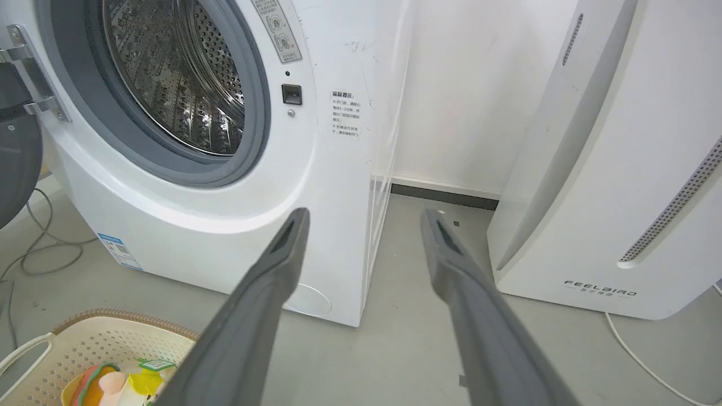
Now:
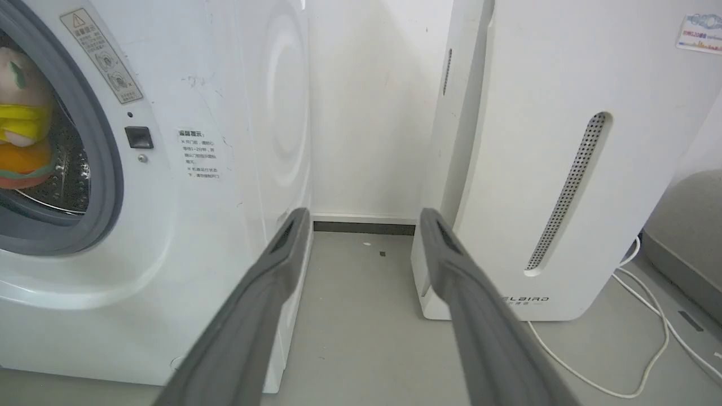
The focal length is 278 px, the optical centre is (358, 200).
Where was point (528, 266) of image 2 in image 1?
[622, 258]
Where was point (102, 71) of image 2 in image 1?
[270, 32]
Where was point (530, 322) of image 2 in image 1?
[608, 314]
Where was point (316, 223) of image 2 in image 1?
[393, 185]
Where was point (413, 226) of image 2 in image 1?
[492, 201]
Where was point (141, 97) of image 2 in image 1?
[300, 58]
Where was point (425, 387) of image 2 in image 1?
hidden
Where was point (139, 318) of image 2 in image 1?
[261, 247]
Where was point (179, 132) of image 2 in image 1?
[333, 92]
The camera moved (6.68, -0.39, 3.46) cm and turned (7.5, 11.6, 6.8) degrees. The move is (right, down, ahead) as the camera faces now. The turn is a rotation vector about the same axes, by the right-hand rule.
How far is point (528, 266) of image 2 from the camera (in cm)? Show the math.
In image 1: (622, 258)
Lens distortion: too large to triangulate
Estimated depth ≈ 55.7 cm
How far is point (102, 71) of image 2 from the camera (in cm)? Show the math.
In image 1: (270, 32)
Lens distortion: too large to triangulate
Estimated depth ≈ 24.0 cm
